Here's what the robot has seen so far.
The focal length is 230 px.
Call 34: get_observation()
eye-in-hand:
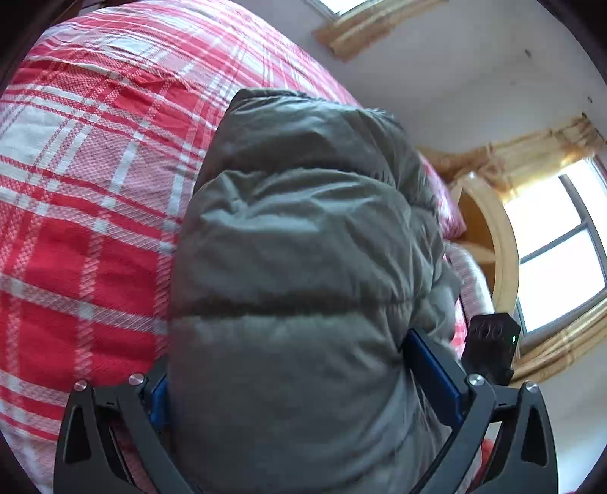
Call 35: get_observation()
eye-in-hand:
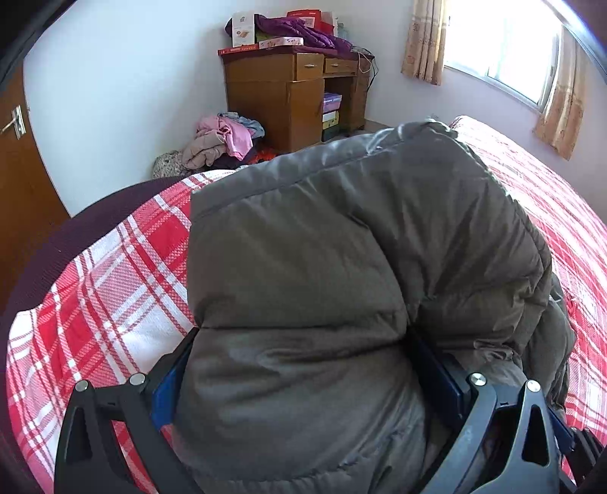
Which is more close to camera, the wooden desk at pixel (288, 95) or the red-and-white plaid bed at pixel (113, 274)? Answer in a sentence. The nearer one is the red-and-white plaid bed.
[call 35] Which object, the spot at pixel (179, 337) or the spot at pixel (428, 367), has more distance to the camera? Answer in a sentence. It's the spot at pixel (179, 337).
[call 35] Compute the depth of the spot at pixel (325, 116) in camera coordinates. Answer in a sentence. Its depth is about 1.40 metres.
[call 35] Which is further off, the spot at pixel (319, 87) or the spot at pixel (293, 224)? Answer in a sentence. I think the spot at pixel (319, 87).
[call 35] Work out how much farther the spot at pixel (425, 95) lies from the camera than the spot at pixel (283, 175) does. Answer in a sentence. My estimate is 1.25 metres.
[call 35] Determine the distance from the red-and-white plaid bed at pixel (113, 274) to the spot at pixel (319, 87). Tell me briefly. roughly 1.37 metres
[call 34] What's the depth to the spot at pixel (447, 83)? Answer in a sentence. I'd estimate 1.48 metres.
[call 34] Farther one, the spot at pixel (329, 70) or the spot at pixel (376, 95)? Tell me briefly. The spot at pixel (376, 95), by depth.
